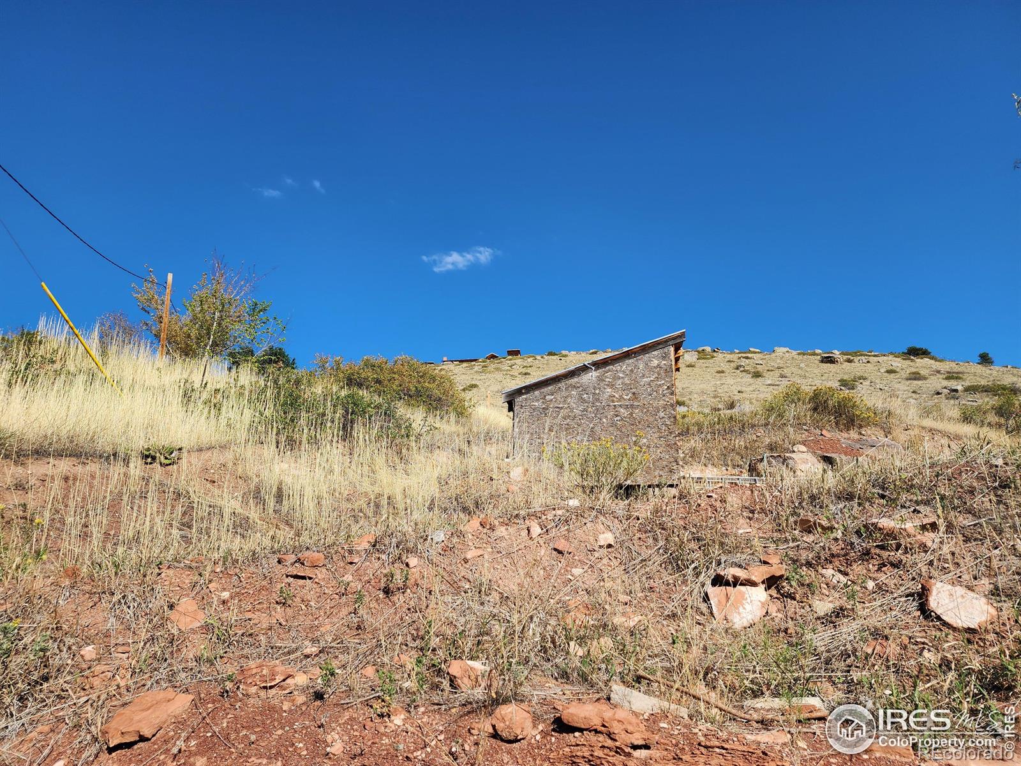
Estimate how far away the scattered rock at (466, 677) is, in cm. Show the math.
Opposite edges: (447, 671), (489, 671)
Real size: about 25.9 cm
Size in the image = 489 - 447 = 42 px
Focal length: about 530 px
Depth = focal length * real size / size in the image = 530 * 25.9 / 42 = 326.8 cm
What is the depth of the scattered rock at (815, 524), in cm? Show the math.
Opposite edges: (796, 525), (833, 525)
Real size: about 35.6 cm
Size in the image = 833 - 796 = 37 px
Depth = focal length * real size / size in the image = 530 * 35.6 / 37 = 509.9 cm
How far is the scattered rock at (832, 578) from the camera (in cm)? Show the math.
Opposite edges: (820, 569), (847, 584)
Real size: about 25.9 cm
Size in the image = sqrt((847 - 820)^2 + (584 - 569)^2) = 31 px
Depth = focal length * real size / size in the image = 530 * 25.9 / 31 = 442.8 cm
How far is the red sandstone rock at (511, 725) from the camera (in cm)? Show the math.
Opposite edges: (490, 722), (532, 722)
Real size: about 21.9 cm
Size in the image = 532 - 490 = 42 px
Depth = focal length * real size / size in the image = 530 * 21.9 / 42 = 276.4 cm
